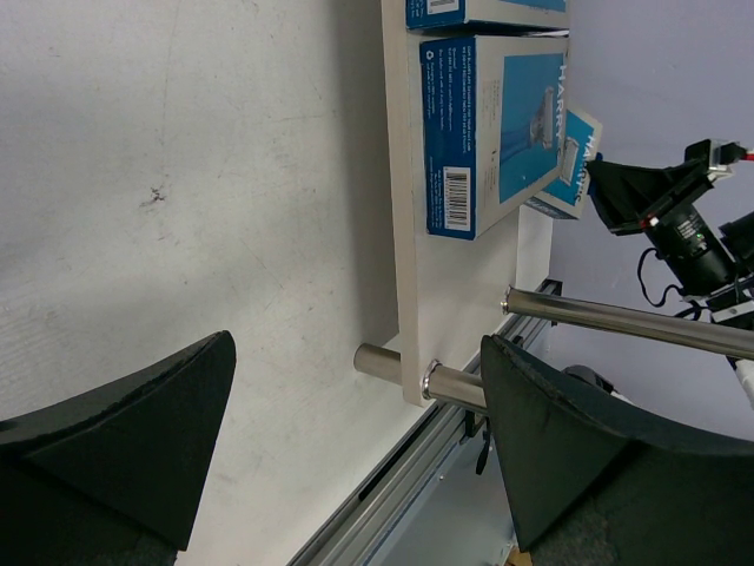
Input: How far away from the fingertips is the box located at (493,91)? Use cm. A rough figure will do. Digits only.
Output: 19
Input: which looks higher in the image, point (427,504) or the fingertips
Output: the fingertips
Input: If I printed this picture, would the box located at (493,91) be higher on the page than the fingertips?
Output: yes
